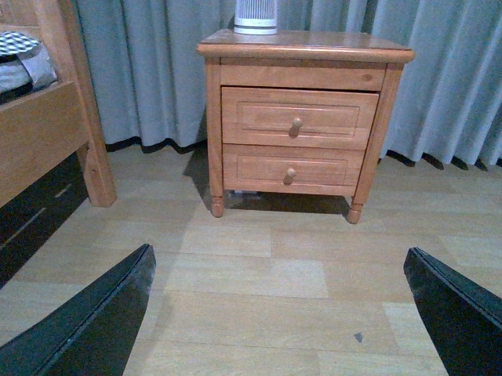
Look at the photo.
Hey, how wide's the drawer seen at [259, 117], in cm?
13.1
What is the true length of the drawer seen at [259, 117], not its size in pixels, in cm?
35.5
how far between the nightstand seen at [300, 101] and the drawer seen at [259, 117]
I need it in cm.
10.3
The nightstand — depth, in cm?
72.4
